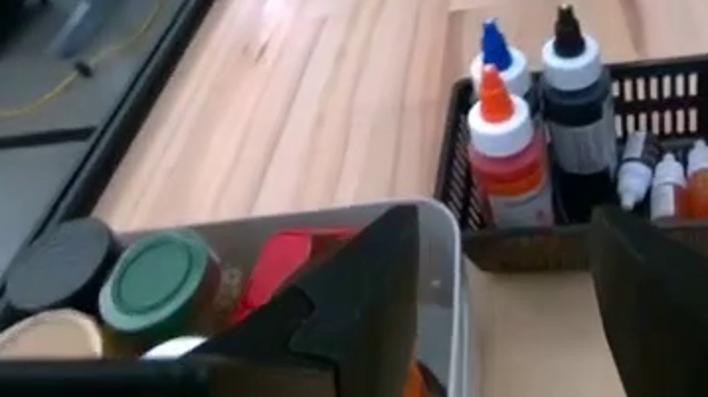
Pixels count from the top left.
Prompt: A card covers exactly one half of the image, right or left. Which half must it be if the tiny bottle at (671, 178) is showing?
Options: left | right
Response: left

Prompt: After a vertical flip (top swapped with bottom), which half of the image would the white cap at (570, 74) be in, left or right?
Options: right | left
Response: right

Prompt: Cropping slivers off the image's lower edge, which object is lost sooner, the white cap at (570, 74) or the tiny bottle at (671, 178)?
Options: the white cap | the tiny bottle
Response: the tiny bottle

Prompt: Suppose the image is cut in two down the middle and only the right piece is saved. Is the part of the basket at (679, 95) in the saved piece?
Options: yes | no
Response: yes

Prompt: If the white cap at (570, 74) swapped spots with whatever lies at the centre of the frame, would the centre item head right or left?
Options: left | right
Response: right

